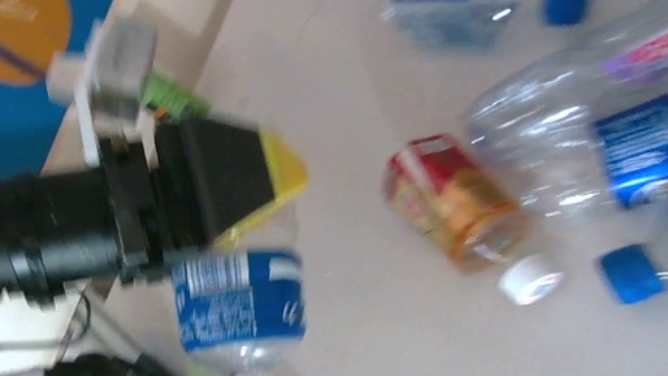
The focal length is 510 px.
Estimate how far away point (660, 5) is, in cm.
29.2
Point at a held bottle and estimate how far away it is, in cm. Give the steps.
Position in the image: (238, 305)
Endpoints: (179, 333), (304, 317)
Apparent size = √((304 − 179)² + (333 − 317)²) = 126 px
Real size ≈ 6.2 cm
Distance = focal length × real size ÷ apparent size = 510 × 6.2 ÷ 126 = 25.1 cm
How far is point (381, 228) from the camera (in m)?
0.436
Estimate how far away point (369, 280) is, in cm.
42.9
